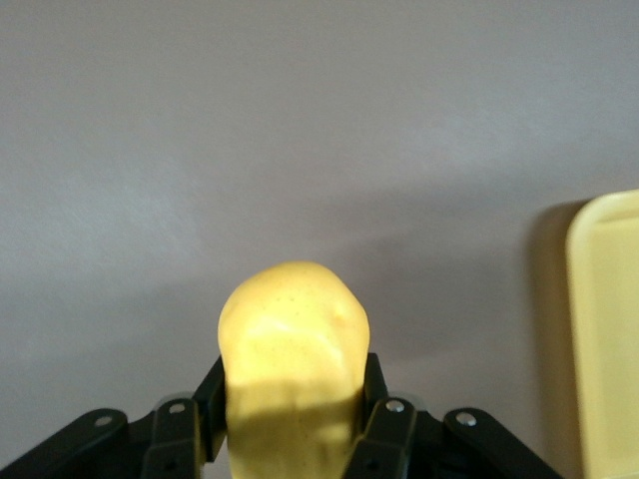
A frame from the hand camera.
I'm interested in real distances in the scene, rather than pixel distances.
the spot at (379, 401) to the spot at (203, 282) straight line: 19.9 cm
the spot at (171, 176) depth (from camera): 27.9 cm
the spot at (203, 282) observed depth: 28.6 cm
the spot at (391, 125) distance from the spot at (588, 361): 22.4 cm
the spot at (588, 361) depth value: 27.8 cm
